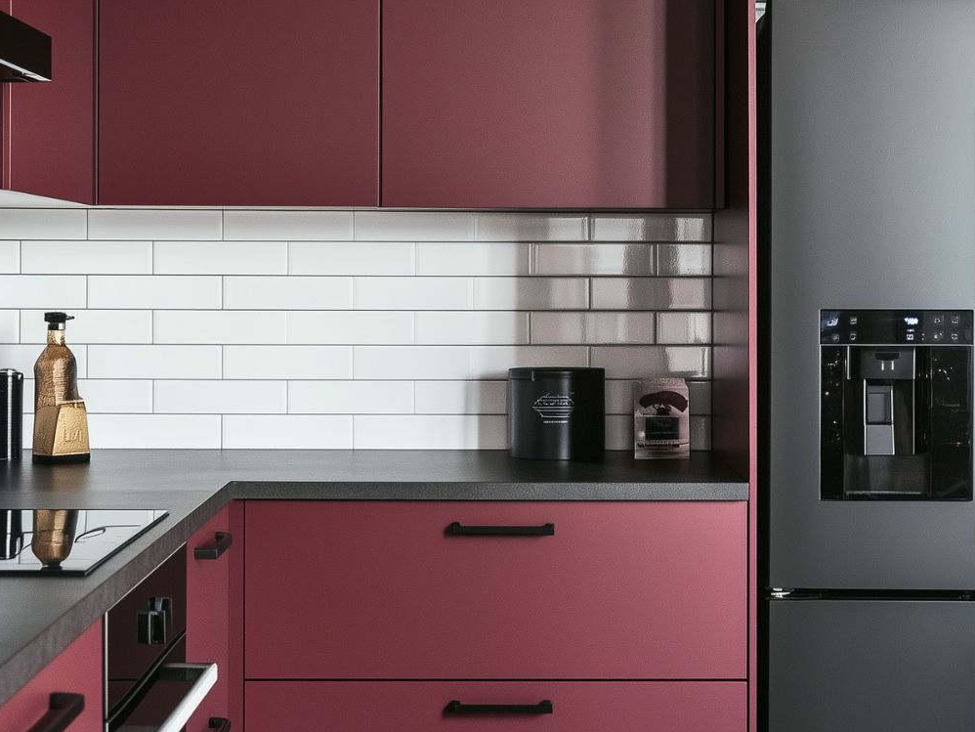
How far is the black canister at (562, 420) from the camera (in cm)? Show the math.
Endpoints: (507, 416), (605, 416)
Actual size ≈ 20.1 cm
Apparent size = 605 - 507 = 98 px
Focal length ≈ 1310 px
Depth = focal length * actual size / apparent size = 1310 * 20.1 / 98 = 268.7 cm
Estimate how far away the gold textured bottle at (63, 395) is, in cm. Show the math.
Endpoints: (61, 312), (61, 461)
Actual size ≈ 30.5 cm
Apparent size = 461 - 312 = 149 px
Depth = focal length * actual size / apparent size = 1310 * 30.5 / 149 = 268.2 cm
